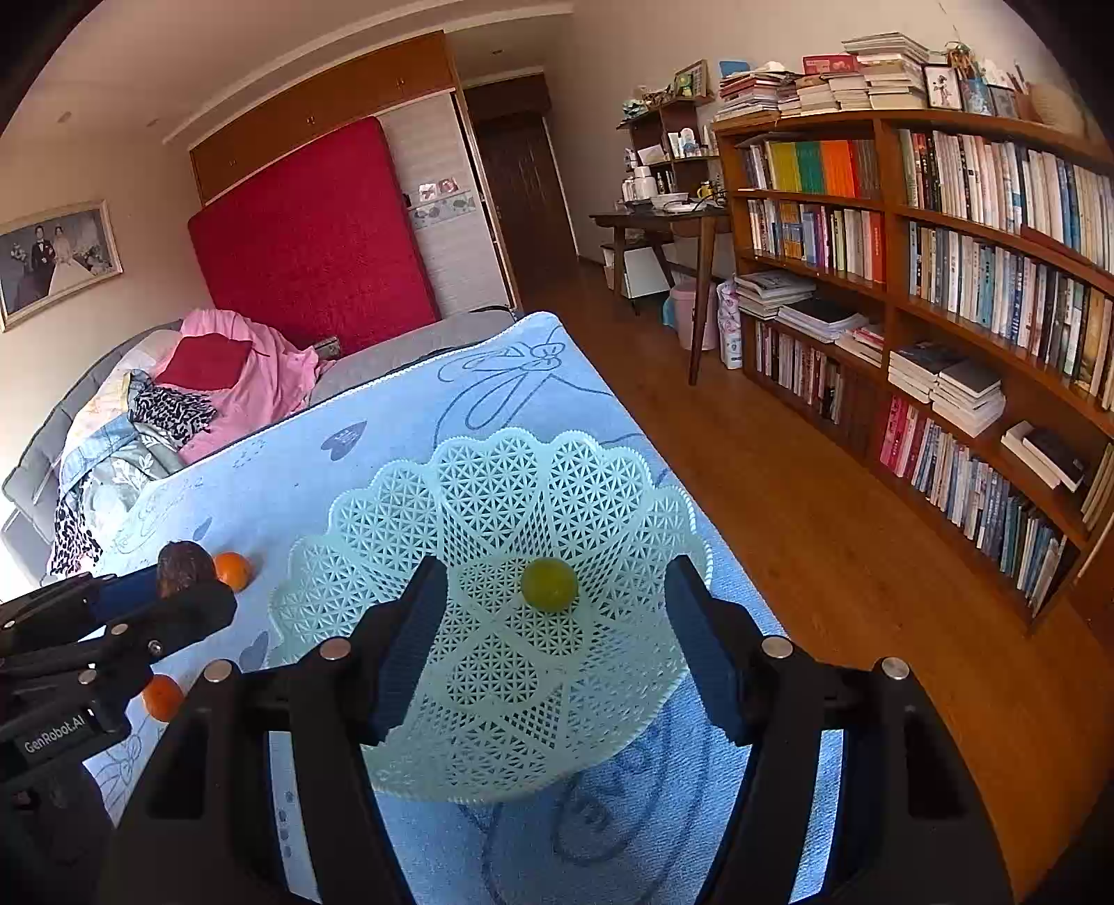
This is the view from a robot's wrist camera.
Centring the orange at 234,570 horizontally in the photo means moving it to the right.
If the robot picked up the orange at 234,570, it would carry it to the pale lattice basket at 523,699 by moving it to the right in the frame.
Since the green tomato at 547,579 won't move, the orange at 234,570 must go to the right in the image to meet it.
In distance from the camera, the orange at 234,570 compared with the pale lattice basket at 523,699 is farther.
